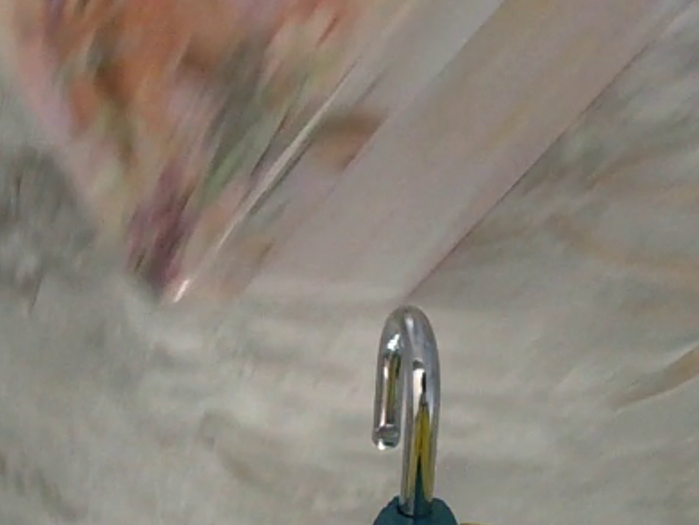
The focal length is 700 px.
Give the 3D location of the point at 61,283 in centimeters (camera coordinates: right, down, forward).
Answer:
(-11.6, 0.9, 29.1)

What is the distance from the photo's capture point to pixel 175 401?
252mm

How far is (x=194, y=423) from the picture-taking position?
246 mm

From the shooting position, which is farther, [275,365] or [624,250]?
[275,365]

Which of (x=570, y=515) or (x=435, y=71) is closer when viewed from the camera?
(x=570, y=515)

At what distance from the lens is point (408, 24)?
0.21 metres

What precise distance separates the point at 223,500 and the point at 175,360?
5.2 cm

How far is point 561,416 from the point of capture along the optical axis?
0.576 feet

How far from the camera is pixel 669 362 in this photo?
6.38 inches

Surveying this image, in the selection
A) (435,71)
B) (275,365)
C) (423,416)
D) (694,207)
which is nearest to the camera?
(423,416)

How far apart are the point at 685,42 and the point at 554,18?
3.5cm

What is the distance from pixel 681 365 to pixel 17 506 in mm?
269

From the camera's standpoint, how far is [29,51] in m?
0.16

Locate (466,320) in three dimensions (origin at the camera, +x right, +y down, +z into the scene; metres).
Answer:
(0.033, 0.016, 0.193)

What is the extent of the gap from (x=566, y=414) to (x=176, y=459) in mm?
142

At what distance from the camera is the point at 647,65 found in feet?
0.56

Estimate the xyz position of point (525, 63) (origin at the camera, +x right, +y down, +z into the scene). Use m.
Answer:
(0.047, -0.053, 0.189)

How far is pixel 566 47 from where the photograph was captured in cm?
18.3

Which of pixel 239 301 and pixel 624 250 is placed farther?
pixel 239 301

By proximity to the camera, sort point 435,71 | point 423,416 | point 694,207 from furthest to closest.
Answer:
point 435,71, point 694,207, point 423,416

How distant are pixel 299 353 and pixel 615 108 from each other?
11.7 cm

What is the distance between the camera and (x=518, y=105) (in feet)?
0.62
